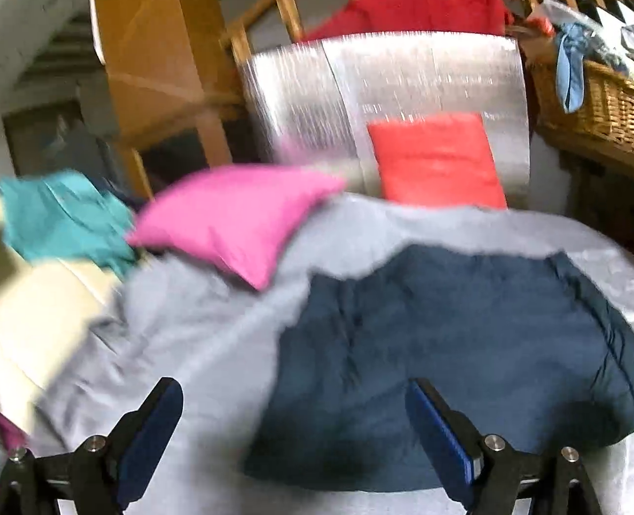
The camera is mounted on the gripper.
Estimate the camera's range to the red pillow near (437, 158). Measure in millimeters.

Approximately 845 mm.

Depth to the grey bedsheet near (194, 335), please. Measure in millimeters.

I'd say 474 mm.

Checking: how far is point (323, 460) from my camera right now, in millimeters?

Looks like 203 mm.

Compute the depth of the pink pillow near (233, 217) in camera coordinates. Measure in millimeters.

I'd estimate 551 mm.

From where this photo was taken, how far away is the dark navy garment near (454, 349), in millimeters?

About 255 mm.

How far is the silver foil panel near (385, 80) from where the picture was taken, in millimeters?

878 mm.

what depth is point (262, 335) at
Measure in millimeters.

440 mm from the camera.

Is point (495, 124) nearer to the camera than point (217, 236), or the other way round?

Point (217, 236), by the look of it.

